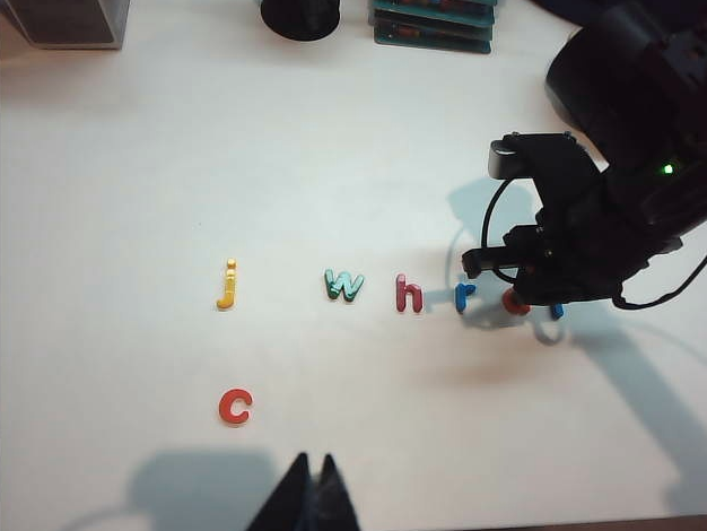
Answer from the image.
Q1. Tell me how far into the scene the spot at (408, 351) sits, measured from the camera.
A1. 40.5 centimeters

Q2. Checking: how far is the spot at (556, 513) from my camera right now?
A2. 36.4 centimeters

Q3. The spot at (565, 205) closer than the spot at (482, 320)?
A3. yes

